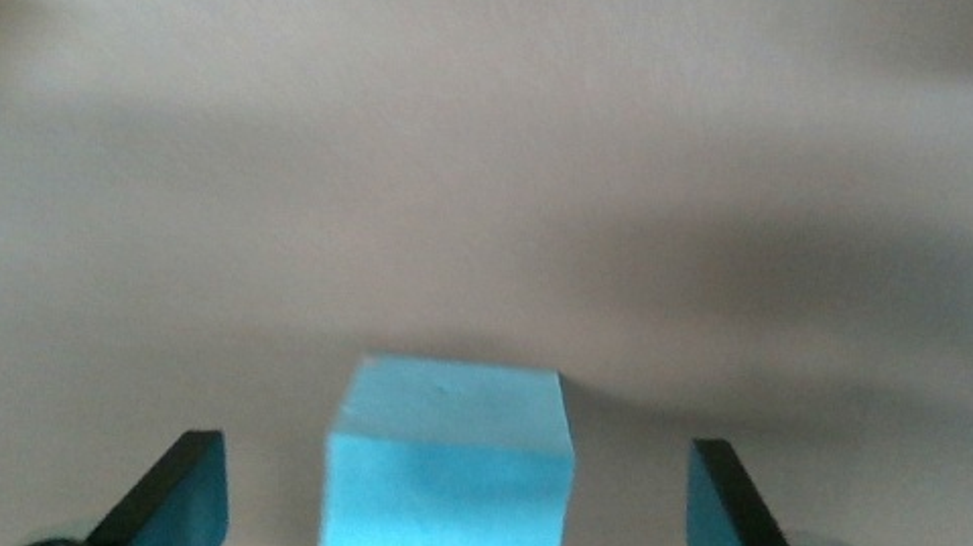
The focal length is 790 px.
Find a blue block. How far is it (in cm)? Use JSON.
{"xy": [449, 455], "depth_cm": 19.2}
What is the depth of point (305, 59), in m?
0.234
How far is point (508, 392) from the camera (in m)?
0.230
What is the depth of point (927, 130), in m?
0.242
